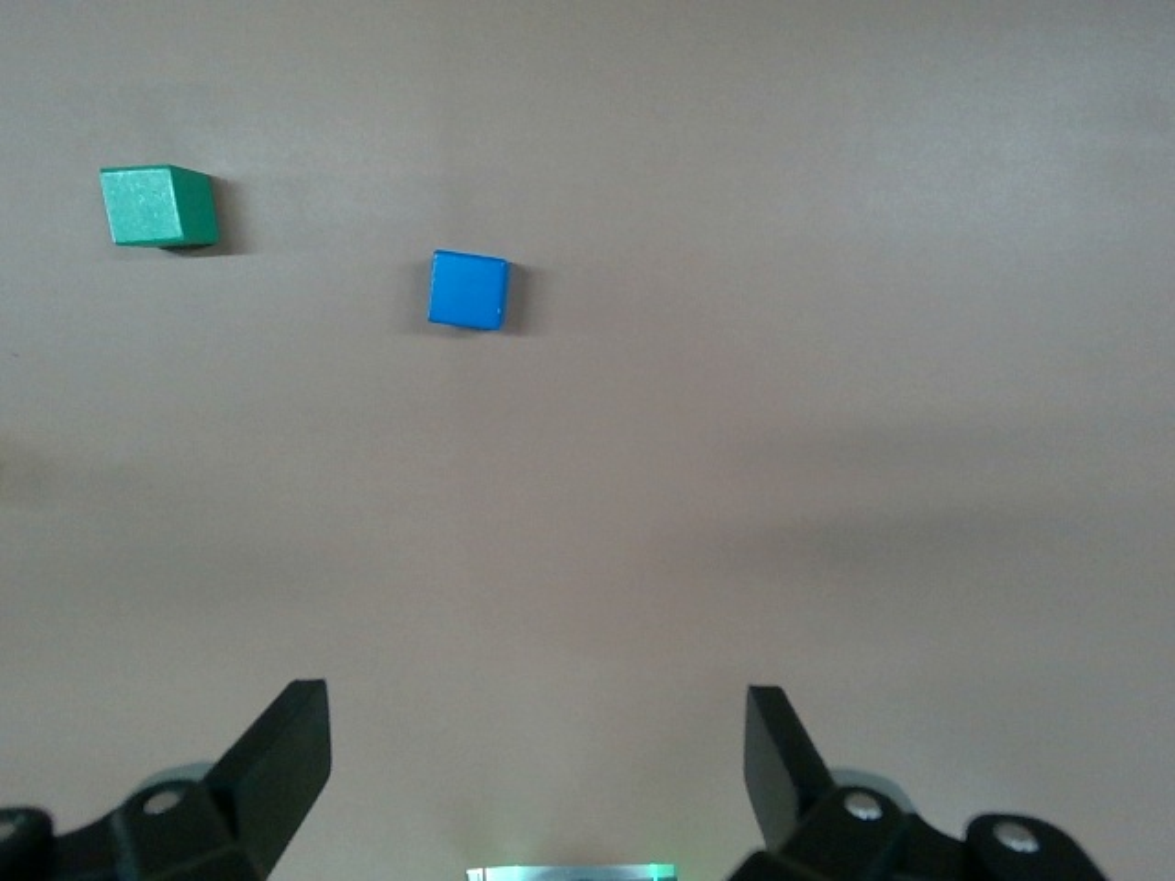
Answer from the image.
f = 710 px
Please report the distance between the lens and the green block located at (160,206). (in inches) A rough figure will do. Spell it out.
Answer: Nineteen inches.
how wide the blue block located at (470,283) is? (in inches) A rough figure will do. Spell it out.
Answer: Two inches.
